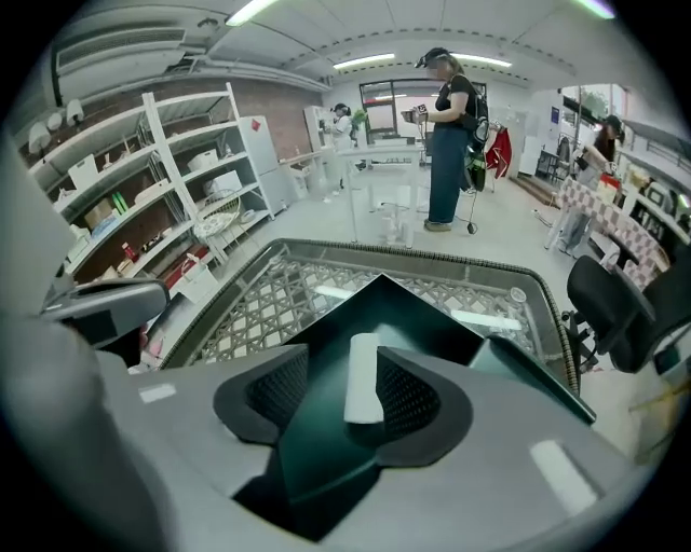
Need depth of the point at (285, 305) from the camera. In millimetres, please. roughly 280 mm
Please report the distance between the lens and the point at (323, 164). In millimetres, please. roughly 3643 mm
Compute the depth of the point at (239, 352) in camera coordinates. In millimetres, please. roughly 221 mm
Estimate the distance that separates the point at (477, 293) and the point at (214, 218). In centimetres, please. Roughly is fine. roughly 205 cm
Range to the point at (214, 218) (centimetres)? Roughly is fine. roughly 139 cm
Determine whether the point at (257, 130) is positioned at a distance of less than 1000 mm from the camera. no
